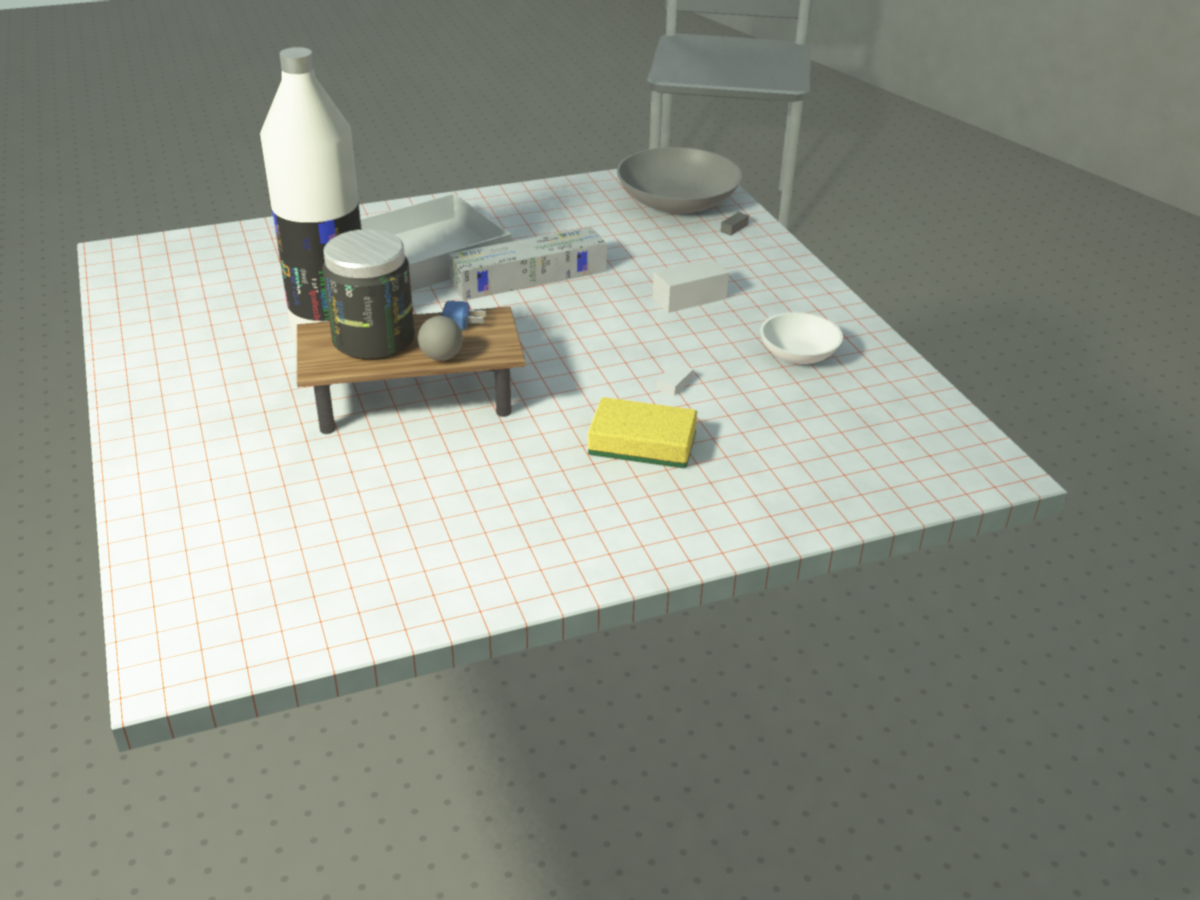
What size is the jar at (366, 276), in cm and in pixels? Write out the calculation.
Physical size ≈ 12.3 cm
Edges: (361, 230), (377, 359)
Size in the image = √((377 − 361)² + (359 − 230)²) = 130 px
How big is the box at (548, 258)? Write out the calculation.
Physical size ≈ 19.0 cm
Edges: (450, 278), (606, 248)
Size in the image = √((606 − 450)² + (278 − 248)²) = 159 px
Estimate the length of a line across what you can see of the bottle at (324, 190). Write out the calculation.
Physical size ≈ 8.5 cm
Edges: (271, 199), (356, 186)
Size in the image = √((356 − 271)² + (199 − 186)²) = 86 px
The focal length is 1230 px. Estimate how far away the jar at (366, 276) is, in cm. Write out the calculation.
Distance = focal length × physical size ÷ size in the image = 1230 × 12.3 ÷ 130 = 116.4 cm
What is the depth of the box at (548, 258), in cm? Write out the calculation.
Distance = focal length × physical size ÷ size in the image = 1230 × 19.0 ÷ 159 = 147.0 cm
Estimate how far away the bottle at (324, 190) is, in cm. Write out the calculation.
Distance = focal length × physical size ÷ size in the image = 1230 × 8.5 ÷ 86 = 121.6 cm
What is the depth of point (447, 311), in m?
1.230
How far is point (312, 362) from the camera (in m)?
1.190
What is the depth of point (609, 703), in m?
2.162
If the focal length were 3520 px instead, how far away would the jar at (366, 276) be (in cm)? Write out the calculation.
Distance = focal length × physical size ÷ size in the image = 3520 × 12.3 ÷ 130 = 333.0 cm
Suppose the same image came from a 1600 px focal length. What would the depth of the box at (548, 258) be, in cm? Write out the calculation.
Distance = focal length × physical size ÷ size in the image = 1600 × 19.0 ÷ 159 = 191.2 cm
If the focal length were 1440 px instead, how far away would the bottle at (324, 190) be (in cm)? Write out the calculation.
Distance = focal length × physical size ÷ size in the image = 1440 × 8.5 ÷ 86 = 142.3 cm
